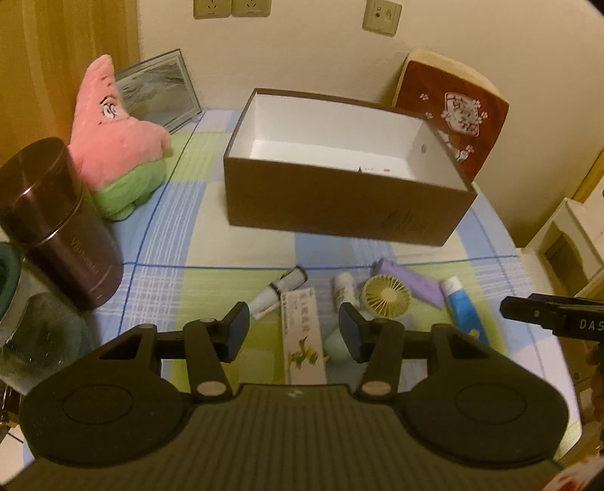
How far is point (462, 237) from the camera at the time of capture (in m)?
0.44

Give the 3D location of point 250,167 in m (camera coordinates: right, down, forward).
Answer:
(-0.050, -0.083, 0.318)

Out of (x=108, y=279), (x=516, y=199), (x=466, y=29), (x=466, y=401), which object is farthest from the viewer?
(x=516, y=199)

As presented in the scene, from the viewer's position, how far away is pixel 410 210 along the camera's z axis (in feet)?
1.17

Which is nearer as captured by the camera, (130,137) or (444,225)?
(130,137)

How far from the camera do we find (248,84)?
0.60m

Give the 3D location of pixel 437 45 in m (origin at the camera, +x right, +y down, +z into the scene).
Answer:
(0.361, -0.489, 0.519)

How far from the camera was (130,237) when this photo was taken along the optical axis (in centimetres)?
36.5

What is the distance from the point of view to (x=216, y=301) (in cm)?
32.4

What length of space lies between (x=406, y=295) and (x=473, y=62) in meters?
0.69

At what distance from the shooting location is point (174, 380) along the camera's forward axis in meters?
0.25

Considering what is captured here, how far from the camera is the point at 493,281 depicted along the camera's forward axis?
1.254 ft

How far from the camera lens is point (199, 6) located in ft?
1.41

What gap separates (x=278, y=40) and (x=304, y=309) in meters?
0.57

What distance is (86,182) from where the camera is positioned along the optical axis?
11.54 inches

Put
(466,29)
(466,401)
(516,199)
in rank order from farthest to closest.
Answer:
1. (516,199)
2. (466,29)
3. (466,401)

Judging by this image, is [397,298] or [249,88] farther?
[249,88]

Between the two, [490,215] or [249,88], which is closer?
[490,215]

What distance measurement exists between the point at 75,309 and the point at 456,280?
472 mm

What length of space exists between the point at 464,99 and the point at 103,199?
634mm

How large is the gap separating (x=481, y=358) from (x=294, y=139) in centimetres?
54.0

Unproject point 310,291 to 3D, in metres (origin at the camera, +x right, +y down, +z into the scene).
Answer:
(0.017, 0.057, 0.310)

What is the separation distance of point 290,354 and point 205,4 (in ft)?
2.19
